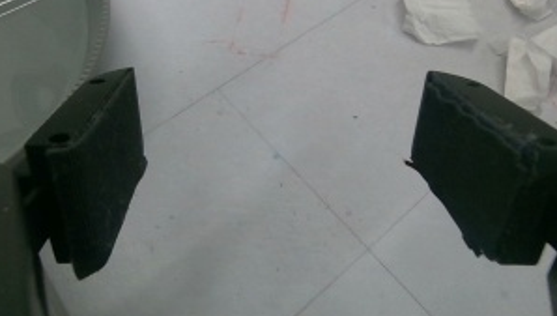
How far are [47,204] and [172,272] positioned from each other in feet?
0.251

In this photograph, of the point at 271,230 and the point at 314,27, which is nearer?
the point at 271,230

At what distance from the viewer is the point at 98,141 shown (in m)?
0.079

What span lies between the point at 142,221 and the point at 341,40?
0.411 feet

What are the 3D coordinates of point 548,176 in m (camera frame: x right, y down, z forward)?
(0.049, 0.003, 0.076)

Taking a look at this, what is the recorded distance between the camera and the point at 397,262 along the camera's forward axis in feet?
0.497

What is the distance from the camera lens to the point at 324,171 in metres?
0.167

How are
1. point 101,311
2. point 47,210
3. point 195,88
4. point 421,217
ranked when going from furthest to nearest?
point 195,88
point 421,217
point 101,311
point 47,210

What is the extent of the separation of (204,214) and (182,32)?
3.75 inches

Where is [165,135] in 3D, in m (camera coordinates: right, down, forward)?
(-0.048, -0.010, 0.169)

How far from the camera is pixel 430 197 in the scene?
0.164 m

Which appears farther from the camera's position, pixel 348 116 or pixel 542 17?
pixel 542 17

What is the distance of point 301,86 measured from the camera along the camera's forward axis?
0.607 ft

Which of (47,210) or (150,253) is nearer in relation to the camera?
(47,210)

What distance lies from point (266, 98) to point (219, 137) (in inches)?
1.12

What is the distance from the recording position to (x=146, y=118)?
0.567 feet

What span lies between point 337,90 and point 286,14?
0.174ft

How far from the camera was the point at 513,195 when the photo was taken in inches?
3.10

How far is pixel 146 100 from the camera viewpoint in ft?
0.581

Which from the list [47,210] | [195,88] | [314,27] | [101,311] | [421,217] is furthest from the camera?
[314,27]

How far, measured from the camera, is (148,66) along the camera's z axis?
0.186 meters

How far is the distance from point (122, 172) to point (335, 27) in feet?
0.477

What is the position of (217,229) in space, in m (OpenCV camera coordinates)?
(-0.023, 0.026, 0.153)
